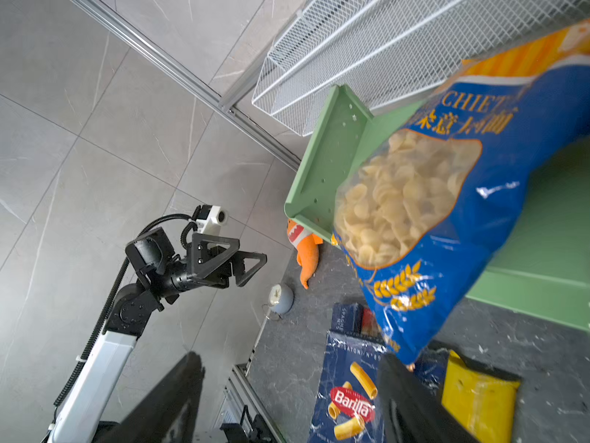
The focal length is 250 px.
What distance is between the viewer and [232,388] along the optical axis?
0.830 meters

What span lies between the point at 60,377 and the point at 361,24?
0.963m

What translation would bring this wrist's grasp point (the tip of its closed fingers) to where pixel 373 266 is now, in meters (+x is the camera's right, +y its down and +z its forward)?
(0.066, -0.016, 0.106)

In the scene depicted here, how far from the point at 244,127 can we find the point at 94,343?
2.162 feet

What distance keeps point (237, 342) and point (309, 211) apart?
0.722 m

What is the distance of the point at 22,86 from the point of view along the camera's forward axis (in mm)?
549

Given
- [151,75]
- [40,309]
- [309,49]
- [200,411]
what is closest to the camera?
[309,49]

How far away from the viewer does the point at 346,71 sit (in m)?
0.324

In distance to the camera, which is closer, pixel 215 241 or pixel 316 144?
pixel 316 144

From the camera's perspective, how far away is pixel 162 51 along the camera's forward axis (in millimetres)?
668

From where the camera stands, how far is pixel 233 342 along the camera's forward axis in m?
0.875

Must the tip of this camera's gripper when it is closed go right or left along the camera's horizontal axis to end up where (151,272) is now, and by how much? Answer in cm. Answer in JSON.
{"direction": "left", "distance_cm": 24.2}

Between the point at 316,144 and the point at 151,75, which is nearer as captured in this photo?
the point at 316,144

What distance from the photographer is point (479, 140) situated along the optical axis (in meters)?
0.166

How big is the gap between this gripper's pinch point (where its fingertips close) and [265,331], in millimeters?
796

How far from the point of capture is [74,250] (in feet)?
2.026

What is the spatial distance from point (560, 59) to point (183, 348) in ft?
3.088

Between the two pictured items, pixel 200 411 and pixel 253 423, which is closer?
pixel 253 423

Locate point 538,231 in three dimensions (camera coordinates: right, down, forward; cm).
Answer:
(18.0, 0.7, 18.6)

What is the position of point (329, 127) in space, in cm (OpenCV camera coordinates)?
(4.7, -12.3, 34.7)

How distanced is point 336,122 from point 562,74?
0.241 metres

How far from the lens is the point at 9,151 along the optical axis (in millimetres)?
545

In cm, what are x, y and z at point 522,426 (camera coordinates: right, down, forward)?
(30.5, 25.6, 33.7)

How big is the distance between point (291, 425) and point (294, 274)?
377mm

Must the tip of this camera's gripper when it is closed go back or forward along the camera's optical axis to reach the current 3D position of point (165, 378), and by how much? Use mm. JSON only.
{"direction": "back", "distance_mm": 18}

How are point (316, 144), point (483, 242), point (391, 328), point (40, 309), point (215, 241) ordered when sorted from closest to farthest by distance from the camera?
point (483, 242)
point (391, 328)
point (316, 144)
point (215, 241)
point (40, 309)

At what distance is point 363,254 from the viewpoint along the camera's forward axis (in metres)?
0.213
